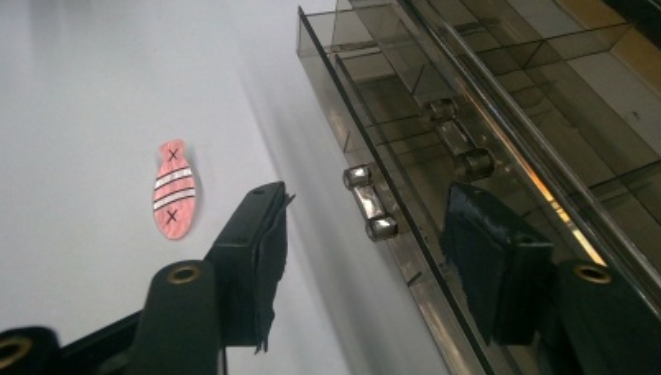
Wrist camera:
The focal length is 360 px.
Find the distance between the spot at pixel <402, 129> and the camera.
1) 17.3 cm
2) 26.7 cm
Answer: 1) 17.3 cm
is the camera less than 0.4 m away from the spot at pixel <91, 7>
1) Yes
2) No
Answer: 1) Yes
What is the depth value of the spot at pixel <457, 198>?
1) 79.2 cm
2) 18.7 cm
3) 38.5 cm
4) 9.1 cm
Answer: 4) 9.1 cm
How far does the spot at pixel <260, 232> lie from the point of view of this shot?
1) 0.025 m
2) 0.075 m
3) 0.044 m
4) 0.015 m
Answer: 2) 0.075 m
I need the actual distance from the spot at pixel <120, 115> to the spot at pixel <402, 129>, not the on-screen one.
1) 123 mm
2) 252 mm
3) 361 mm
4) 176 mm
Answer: 4) 176 mm
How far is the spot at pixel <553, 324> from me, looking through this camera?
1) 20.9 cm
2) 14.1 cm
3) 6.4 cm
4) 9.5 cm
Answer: 3) 6.4 cm
